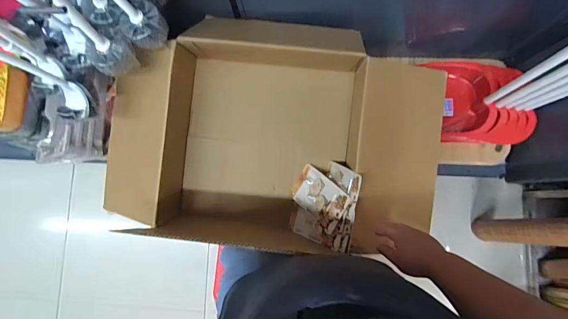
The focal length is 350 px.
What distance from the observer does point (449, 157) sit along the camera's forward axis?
1223 mm

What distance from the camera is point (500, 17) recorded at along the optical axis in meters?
1.057

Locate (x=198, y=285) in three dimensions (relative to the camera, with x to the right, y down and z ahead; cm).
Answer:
(-43.5, 63.7, 178.6)

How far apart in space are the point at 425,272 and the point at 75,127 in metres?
0.990

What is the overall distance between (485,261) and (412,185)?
0.757 metres

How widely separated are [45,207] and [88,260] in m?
0.581

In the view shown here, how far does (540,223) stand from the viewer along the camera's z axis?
102.4 cm

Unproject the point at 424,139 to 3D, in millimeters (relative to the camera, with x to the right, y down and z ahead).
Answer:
(328, -48, 832)

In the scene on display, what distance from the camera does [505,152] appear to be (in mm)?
1168

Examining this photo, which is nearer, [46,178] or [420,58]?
[420,58]

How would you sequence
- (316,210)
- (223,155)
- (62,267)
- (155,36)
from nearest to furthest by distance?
(155,36)
(316,210)
(223,155)
(62,267)

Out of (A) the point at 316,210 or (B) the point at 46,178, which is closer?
(A) the point at 316,210

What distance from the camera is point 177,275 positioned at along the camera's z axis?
1758mm

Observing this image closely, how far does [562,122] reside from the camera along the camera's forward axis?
1.037 meters

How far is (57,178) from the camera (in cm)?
186.9

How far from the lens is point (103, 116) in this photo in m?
1.092

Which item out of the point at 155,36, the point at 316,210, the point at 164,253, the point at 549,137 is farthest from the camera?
the point at 164,253

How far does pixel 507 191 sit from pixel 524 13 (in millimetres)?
658

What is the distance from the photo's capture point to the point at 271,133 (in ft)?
3.201

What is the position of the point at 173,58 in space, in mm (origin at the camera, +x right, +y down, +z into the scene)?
(-257, -236, 801)

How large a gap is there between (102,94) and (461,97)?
1158mm

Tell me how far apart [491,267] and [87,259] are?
162.6 cm

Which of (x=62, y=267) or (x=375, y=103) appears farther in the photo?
(x=62, y=267)
